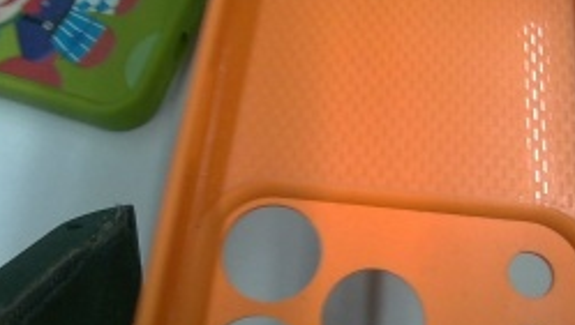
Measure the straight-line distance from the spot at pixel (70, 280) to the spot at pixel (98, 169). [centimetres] That's roughly 11.7 centimetres.
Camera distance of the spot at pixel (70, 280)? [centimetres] Roughly 7.0 centimetres from the viewpoint.
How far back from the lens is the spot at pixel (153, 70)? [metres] Depth: 0.180 metres.
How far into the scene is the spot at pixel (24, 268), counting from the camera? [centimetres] About 7.0 centimetres from the camera.
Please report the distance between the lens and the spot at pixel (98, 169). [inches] Around 7.1 inches.
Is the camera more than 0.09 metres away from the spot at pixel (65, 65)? Yes.
